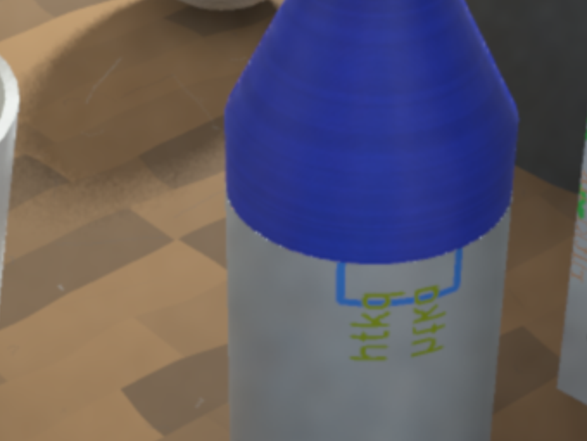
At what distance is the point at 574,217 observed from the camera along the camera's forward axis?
539 mm

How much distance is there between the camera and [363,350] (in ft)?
1.208

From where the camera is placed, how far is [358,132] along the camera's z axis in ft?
1.138

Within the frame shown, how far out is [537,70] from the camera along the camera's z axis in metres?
0.537

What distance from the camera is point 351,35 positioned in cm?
34.5

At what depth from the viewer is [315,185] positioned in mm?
350

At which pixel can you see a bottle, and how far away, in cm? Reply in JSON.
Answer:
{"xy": [366, 249], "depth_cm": 35.5}

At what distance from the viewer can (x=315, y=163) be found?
0.349 m
